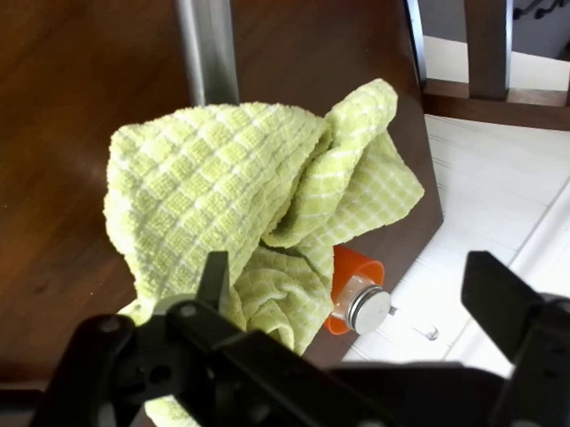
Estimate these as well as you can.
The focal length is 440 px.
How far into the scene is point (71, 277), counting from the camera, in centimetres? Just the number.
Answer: 27.8
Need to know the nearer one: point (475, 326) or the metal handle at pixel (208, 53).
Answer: metal handle at pixel (208, 53)
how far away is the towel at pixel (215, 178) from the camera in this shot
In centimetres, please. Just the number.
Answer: 17.0
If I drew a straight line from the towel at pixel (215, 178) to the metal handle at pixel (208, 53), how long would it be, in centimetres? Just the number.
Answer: 4.9
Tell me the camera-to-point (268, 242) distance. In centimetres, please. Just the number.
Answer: 23.9
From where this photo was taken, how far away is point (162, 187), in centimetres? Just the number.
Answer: 16.0
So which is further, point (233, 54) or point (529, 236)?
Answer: point (529, 236)
